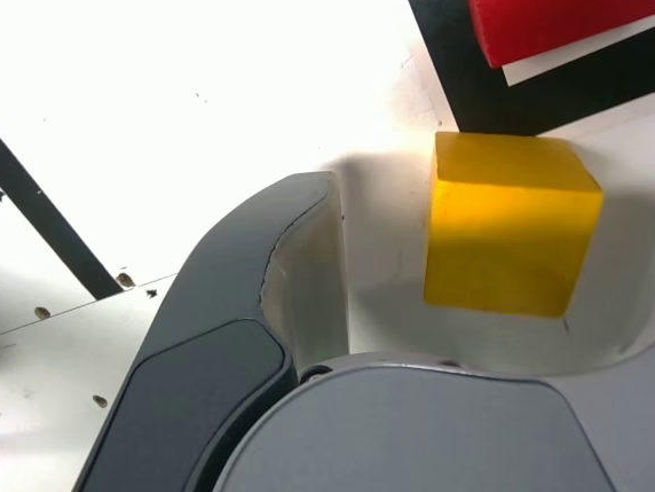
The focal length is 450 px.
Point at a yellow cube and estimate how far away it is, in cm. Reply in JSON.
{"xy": [515, 202], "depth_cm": 11.0}
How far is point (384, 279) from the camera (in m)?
0.179
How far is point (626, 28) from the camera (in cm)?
12.2
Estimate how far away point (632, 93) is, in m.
0.130
